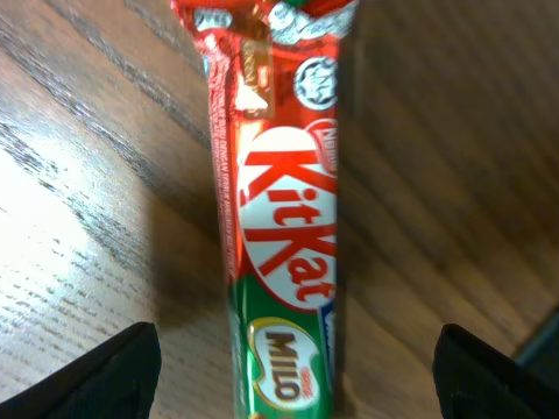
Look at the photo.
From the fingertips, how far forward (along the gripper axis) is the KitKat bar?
0.7 centimeters or so.
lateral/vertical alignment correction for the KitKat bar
Move 0.4 centimeters left and 6.9 centimeters up.
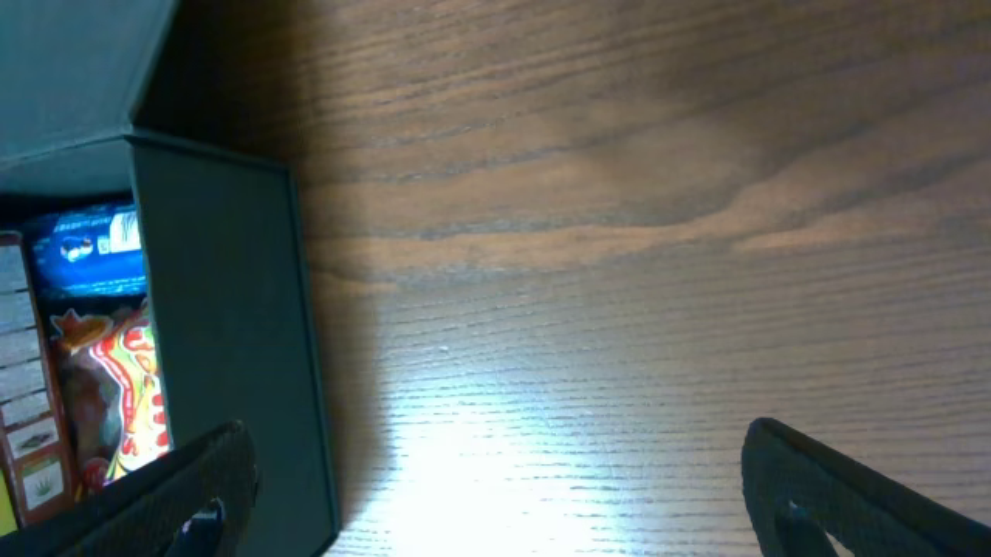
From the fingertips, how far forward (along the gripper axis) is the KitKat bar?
9.9 centimeters or so.
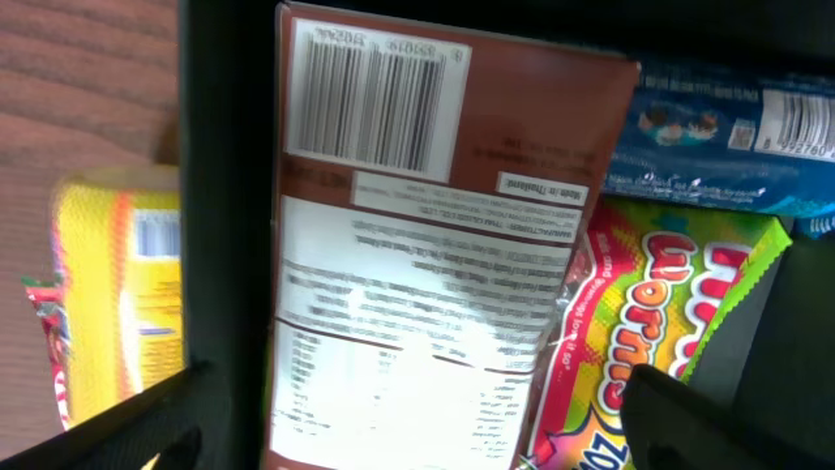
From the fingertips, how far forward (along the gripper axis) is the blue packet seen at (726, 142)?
4.2 centimeters or so.
